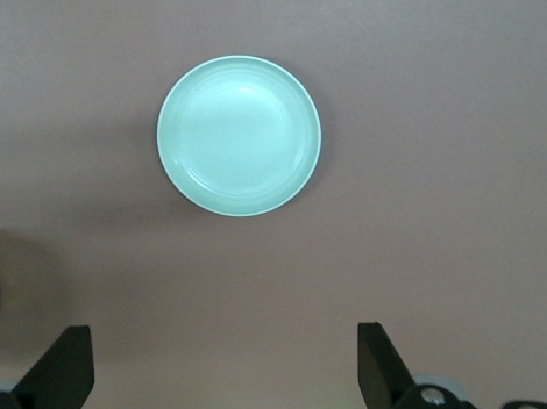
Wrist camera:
The gripper's remaining advance to be level with the pale green round plate at [238, 127] is 0.411 m.
